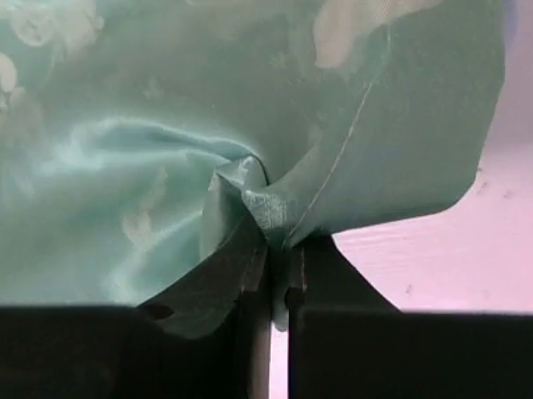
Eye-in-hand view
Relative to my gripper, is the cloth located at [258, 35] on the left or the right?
left
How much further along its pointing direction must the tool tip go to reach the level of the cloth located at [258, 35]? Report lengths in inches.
6.4
